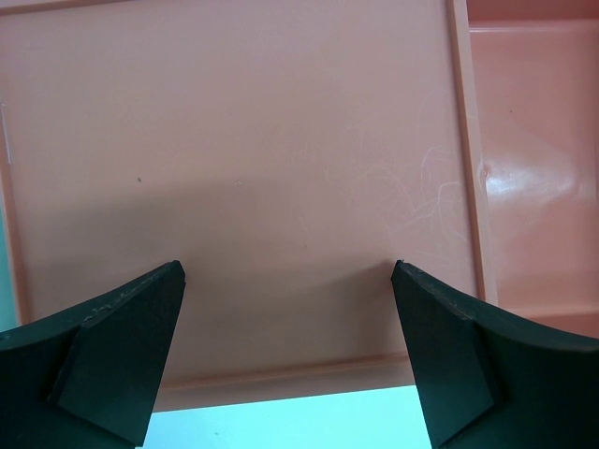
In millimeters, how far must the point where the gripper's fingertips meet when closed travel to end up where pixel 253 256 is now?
15

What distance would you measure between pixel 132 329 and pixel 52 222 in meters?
0.080

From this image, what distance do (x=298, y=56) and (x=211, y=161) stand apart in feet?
0.182

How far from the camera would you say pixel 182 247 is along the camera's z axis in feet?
0.501

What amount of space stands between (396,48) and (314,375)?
0.138 meters

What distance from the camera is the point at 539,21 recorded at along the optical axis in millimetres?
218

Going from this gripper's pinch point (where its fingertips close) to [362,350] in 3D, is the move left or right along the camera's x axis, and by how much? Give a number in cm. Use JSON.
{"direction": "right", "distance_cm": 3.1}

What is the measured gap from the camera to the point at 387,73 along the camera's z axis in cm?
14.9

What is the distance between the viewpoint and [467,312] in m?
0.090

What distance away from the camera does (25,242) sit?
0.503 ft

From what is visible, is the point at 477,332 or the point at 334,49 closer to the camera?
the point at 477,332

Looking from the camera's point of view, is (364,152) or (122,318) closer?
(122,318)

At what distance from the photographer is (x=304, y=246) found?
15.2 centimetres

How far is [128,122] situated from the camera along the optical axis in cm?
15.1

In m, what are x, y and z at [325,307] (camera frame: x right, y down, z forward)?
(0.009, 0.034, 0.152)

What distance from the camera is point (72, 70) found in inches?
5.93

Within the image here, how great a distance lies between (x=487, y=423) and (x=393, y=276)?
0.078 meters

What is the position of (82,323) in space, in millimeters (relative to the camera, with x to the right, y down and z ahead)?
(-52, 23, 85)

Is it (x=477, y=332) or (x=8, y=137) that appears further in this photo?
(x=8, y=137)

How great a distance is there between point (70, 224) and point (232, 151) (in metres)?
0.075

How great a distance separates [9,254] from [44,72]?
0.077 metres

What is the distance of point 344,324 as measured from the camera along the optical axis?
0.497ft

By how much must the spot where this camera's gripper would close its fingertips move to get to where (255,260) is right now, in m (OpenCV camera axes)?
(-0.013, -0.004, 0.003)

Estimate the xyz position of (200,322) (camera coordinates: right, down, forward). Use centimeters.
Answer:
(-4.3, 4.1, 15.3)

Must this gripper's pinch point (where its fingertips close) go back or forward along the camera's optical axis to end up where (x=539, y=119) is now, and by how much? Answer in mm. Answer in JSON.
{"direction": "forward", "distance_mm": 72}
